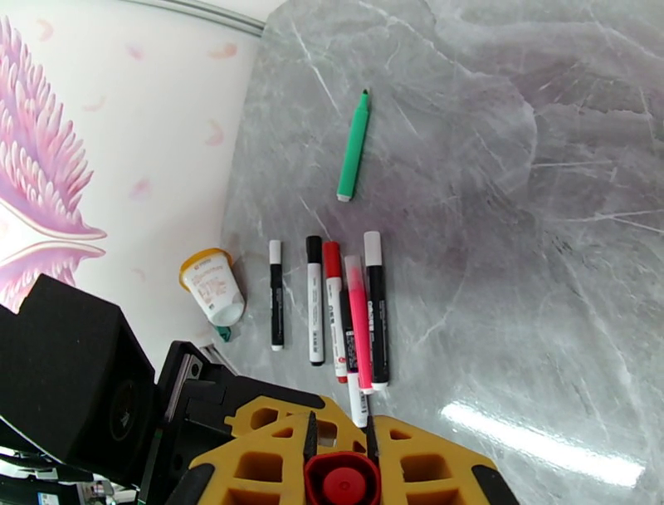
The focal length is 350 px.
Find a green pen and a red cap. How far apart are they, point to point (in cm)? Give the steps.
Green pen: pixel (360, 118), depth ≈ 34.4 cm
Red cap: pixel (330, 247), depth ≈ 36.5 cm
Difference across the image ≈ 13.7 cm
Depth difference = 36.5 - 34.4 = 2.1 cm
Straight-line distance = √(difference across the image² + depth difference²) = √(13.7² + 2.1²) = 13.9 cm
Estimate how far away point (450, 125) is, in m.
0.272
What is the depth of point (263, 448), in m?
0.069
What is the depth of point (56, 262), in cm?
50.2
